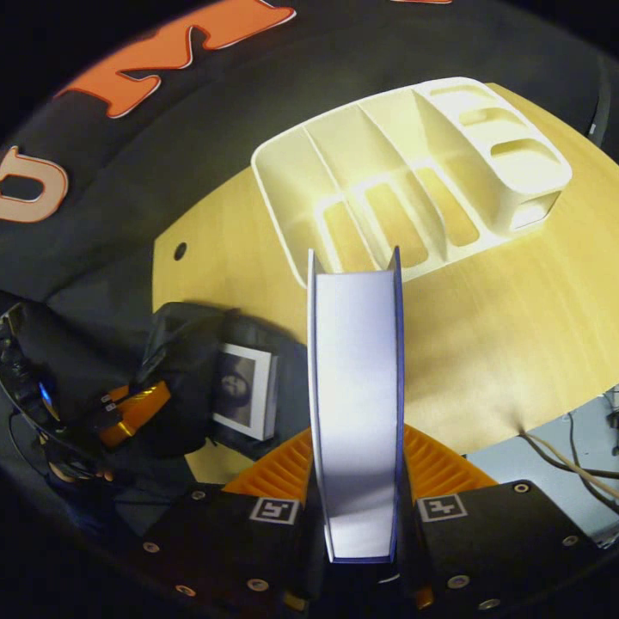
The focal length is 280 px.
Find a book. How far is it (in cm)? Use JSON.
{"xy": [356, 387], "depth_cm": 10.3}
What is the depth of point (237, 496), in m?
0.07
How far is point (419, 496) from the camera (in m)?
0.07
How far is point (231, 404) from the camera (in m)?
0.41
